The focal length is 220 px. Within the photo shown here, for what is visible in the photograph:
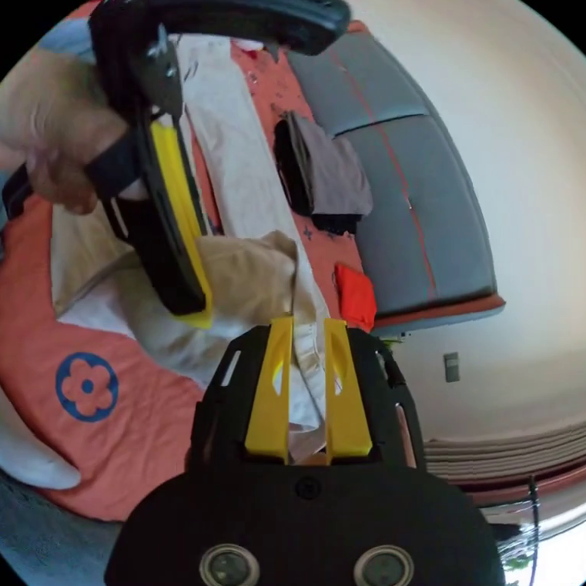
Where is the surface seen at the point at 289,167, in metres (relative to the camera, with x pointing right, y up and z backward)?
(-0.012, 0.360, -0.576)

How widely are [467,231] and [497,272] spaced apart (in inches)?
9.67

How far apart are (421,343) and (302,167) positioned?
1.033 metres

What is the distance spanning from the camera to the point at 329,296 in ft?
2.094

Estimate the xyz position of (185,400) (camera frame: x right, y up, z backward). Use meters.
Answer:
(-0.135, -0.128, -0.231)

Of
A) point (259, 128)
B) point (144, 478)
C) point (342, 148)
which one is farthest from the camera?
point (342, 148)

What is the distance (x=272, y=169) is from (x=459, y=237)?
0.816 m

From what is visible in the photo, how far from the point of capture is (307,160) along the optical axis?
0.547 meters

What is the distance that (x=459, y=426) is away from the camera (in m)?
0.918

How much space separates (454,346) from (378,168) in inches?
39.20

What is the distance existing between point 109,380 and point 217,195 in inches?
12.80

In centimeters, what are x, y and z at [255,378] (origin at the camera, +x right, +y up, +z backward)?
(-1.5, -3.2, -7.7)

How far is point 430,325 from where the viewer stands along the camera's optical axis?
2.811ft

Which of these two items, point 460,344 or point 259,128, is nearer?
point 259,128

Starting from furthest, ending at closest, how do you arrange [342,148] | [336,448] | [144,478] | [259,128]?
1. [342,148]
2. [259,128]
3. [144,478]
4. [336,448]

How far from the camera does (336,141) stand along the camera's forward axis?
67.9cm

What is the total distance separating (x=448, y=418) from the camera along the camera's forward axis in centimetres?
95.9

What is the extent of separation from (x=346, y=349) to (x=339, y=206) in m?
0.603

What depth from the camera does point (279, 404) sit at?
0.068 m

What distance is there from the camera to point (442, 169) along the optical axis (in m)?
0.775

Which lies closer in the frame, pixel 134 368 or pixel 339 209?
pixel 134 368

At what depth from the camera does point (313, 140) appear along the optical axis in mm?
564

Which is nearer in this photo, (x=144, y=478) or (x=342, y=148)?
(x=144, y=478)
